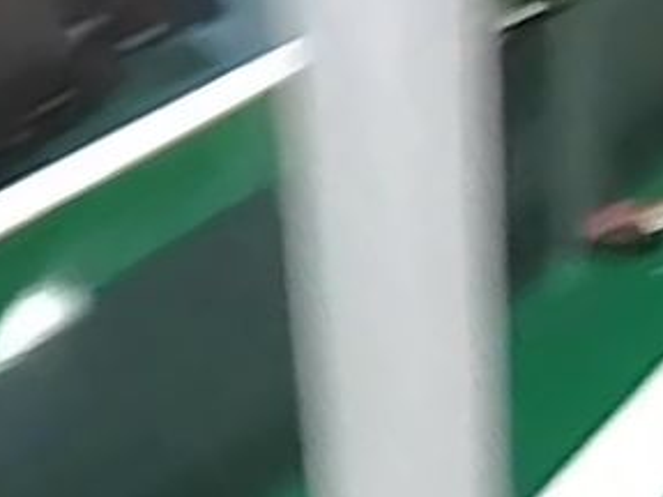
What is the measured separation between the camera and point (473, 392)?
491 mm

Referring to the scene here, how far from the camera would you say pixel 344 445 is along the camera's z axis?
0.495 metres

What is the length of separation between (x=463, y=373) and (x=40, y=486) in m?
0.421

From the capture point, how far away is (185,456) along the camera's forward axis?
846 millimetres

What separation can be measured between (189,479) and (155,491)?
21 mm

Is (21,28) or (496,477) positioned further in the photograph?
(21,28)

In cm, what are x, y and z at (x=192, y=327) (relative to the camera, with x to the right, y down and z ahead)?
(-7.4, 4.2, 82.9)

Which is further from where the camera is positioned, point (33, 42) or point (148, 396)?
point (33, 42)

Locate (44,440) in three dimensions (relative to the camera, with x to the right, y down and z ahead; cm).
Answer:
(-15.5, 10.4, 84.4)

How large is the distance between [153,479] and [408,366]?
396 millimetres

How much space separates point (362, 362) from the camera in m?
0.482

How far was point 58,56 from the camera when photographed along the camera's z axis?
3.536 ft

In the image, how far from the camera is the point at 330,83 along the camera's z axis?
443 mm

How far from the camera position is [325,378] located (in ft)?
1.595

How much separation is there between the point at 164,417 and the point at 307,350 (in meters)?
0.372

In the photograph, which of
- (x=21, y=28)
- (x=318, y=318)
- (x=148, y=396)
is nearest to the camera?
(x=318, y=318)

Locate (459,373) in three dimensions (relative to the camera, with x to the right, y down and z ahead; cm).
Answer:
(3.9, 3.9, 48.7)

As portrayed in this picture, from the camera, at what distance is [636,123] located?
6.843 feet

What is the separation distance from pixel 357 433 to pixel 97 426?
1.236ft

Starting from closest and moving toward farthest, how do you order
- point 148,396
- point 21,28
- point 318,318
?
point 318,318 → point 148,396 → point 21,28

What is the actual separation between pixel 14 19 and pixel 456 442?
65.8 cm

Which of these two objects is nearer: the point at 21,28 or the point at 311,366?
the point at 311,366

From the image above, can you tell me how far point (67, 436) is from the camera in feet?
2.767
